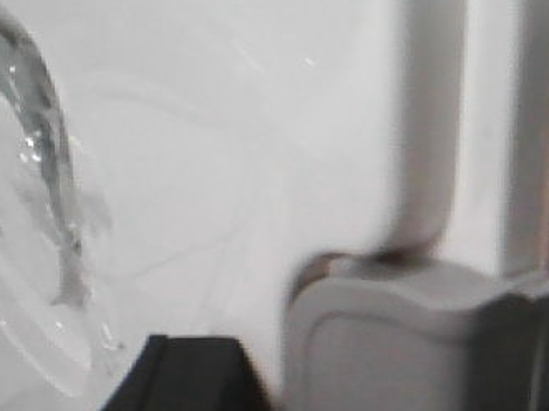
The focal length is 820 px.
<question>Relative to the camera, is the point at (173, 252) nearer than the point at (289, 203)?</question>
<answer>No</answer>
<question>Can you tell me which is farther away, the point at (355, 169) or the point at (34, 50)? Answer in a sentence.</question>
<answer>For the point at (355, 169) versus the point at (34, 50), the deeper object is the point at (34, 50).</answer>
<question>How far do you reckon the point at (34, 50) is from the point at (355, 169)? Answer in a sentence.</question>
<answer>The point at (355, 169) lies at a distance from the point at (34, 50) of about 8.0 cm.</answer>
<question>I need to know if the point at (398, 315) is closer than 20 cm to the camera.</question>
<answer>Yes</answer>
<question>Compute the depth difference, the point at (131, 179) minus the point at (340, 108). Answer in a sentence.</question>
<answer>The depth of the point at (131, 179) exceeds that of the point at (340, 108) by 4.5 cm.</answer>
